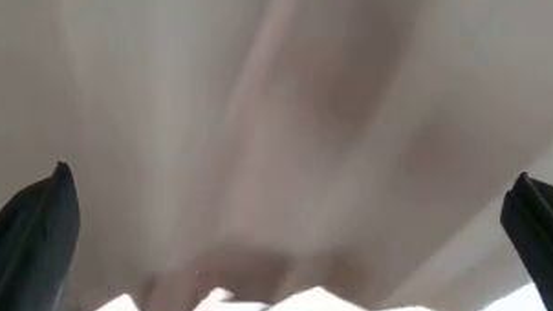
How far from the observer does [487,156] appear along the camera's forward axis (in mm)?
639

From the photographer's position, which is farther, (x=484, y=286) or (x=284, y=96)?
(x=484, y=286)

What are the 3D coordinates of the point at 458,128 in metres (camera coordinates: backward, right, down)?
(-0.585, 0.176, -0.024)

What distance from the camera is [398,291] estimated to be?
0.998m

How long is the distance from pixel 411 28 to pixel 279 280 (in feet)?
1.756

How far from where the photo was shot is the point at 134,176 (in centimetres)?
57.7

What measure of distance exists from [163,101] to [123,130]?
55 millimetres

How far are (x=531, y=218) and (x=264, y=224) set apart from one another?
0.539m

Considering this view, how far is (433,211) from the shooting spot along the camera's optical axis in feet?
2.434

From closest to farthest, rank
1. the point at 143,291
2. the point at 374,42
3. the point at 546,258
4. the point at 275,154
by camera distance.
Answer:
1. the point at 546,258
2. the point at 374,42
3. the point at 275,154
4. the point at 143,291

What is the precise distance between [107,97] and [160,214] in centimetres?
21.1

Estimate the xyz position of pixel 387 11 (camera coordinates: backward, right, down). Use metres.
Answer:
(-0.434, 0.078, -0.100)

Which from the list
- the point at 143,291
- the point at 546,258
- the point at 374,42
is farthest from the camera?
the point at 143,291

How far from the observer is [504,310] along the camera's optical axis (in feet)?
3.533

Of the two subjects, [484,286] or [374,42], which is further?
[484,286]

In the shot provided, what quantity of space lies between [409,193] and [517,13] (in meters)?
0.283

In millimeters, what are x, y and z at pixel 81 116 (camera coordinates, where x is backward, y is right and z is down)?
(-489, -161, -32)

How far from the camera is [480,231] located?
2.637 ft

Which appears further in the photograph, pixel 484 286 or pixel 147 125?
pixel 484 286

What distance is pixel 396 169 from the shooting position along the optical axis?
641 mm

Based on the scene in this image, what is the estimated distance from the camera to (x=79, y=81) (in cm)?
45.2

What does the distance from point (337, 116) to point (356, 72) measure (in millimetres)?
60

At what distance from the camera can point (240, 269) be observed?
83.4cm
